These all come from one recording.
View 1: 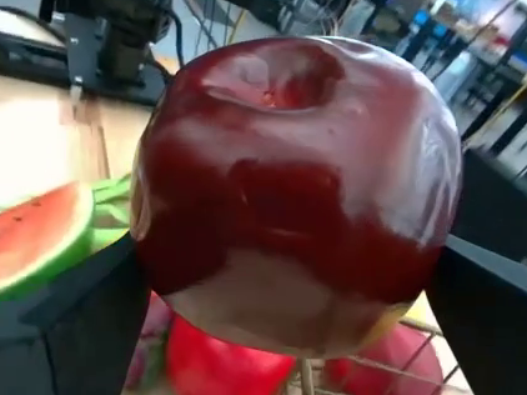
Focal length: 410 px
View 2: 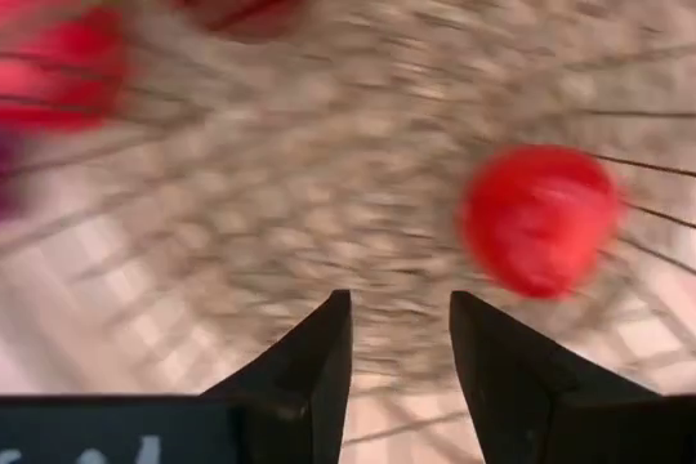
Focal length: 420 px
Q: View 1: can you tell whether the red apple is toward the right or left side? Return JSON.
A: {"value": "right"}
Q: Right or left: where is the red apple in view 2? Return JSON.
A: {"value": "right"}
